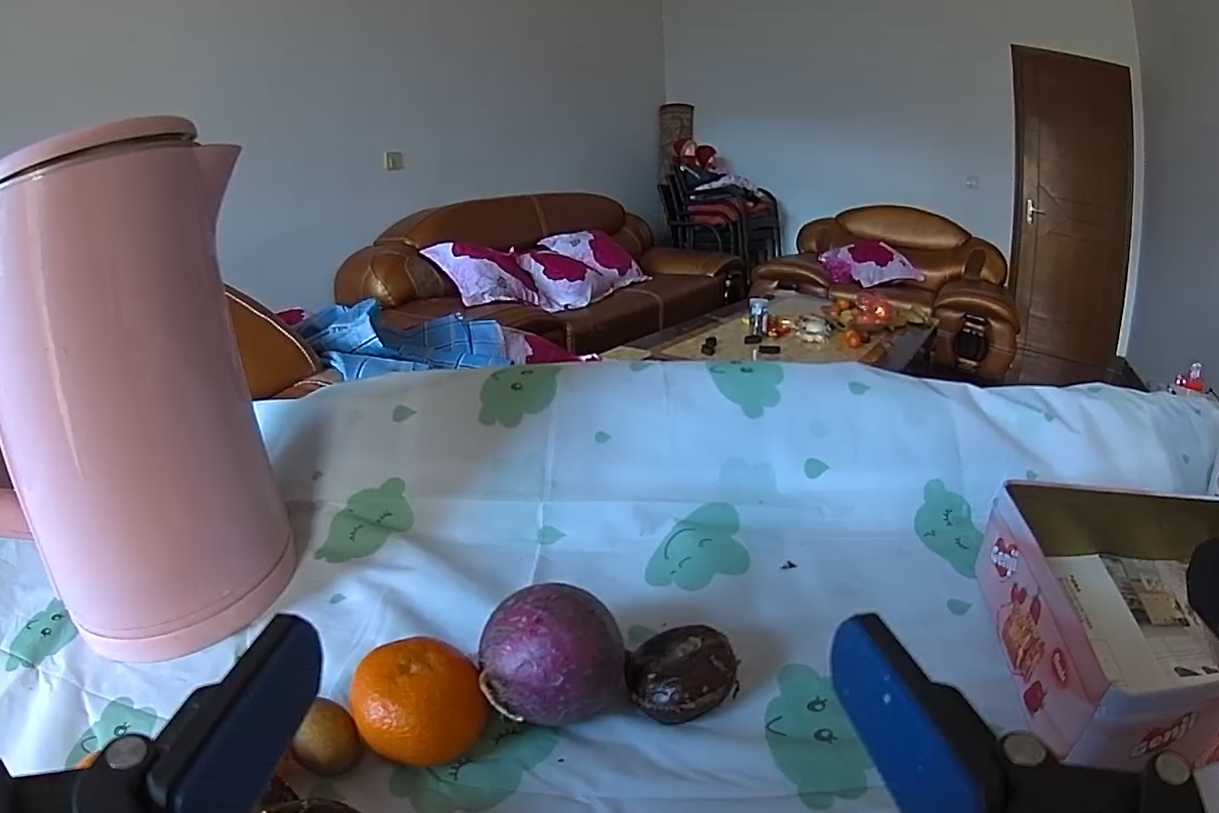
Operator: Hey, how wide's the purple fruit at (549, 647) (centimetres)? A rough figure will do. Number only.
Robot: 5
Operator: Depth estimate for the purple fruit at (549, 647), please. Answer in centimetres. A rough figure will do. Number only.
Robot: 19
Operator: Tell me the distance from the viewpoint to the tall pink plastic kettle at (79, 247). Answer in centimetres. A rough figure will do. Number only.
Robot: 17
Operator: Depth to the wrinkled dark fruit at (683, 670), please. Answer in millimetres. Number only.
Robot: 198
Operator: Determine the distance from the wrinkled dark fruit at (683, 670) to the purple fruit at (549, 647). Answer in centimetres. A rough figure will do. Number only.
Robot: 5
